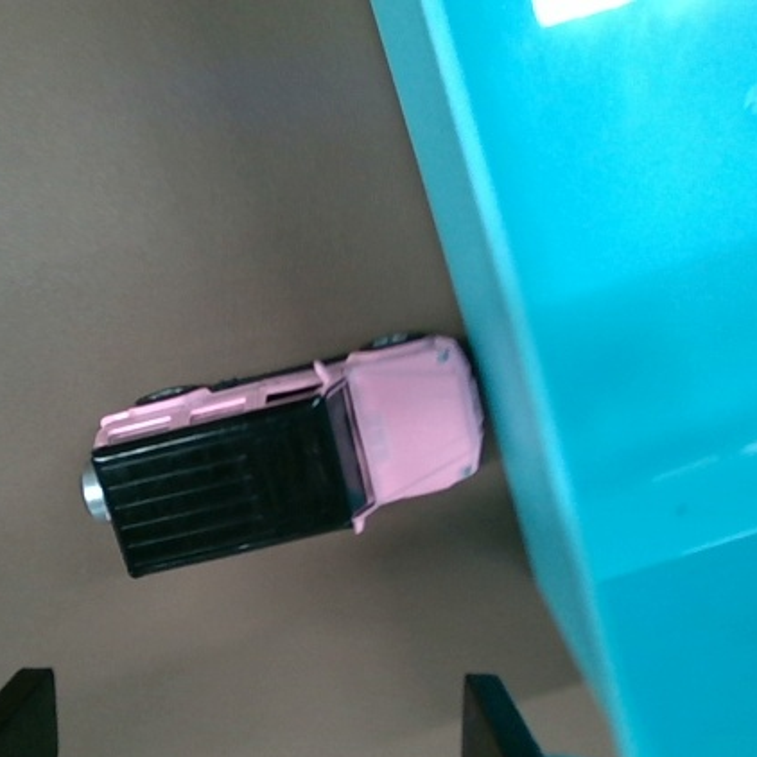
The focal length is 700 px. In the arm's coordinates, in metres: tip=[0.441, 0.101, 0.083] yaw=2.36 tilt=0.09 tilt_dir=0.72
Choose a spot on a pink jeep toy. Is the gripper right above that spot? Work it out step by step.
Pink jeep toy: at (228, 467)
Where the gripper would land: (280, 544)
Gap right in the image ≈ -0.013 m
Gap up in the image ≈ 0.041 m
Image right, in the arm's axes = (cos(yaw), sin(yaw)) = (cos(2.36), sin(2.36)) = (-0.710, 0.704)
Image up, in the arm's axes = (-sin(yaw), cos(yaw)) = (-0.704, -0.710)
Move = gap right · image right + gap up · image up = -0.013 · (-0.710, 0.704) + 0.041 · (-0.704, -0.710) = (-0.020, -0.038) m
Goal = tip + move = (0.441, 0.101) + (-0.020, -0.038) = (0.421, 0.063) m
Distance to move = √((-0.020)² + (-0.038)²) = 0.043 m
Lined up (within 0.02 m)? 0.043 ≥ 0.02, so no
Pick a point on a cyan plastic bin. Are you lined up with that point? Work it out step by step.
Cyan plastic bin: at (652, 171)
Where the gripper would land: (280, 544)
Gap right in the image ≈ 0.124 m
Gap up in the image ≈ 0.129 m
Image right, in the arm's axes = (cos(yaw), sin(yaw)) = (cos(2.36), sin(2.36)) = (-0.710, 0.704)
Image up, in the arm's axes = (-sin(yaw), cos(yaw)) = (-0.704, -0.710)
Move = gap right · image right + gap up · image up = 0.124 · (-0.710, 0.704) + 0.129 · (-0.704, -0.710) = (-0.179, -0.004) m
Goal = tip + move = (0.441, 0.101) + (-0.179, -0.004) = (0.262, 0.097) m
Distance to move = √((-0.179)² + (-0.004)²) = 0.179 m
Lined up (within 0.02 m)? 0.179 ≥ 0.02, so no
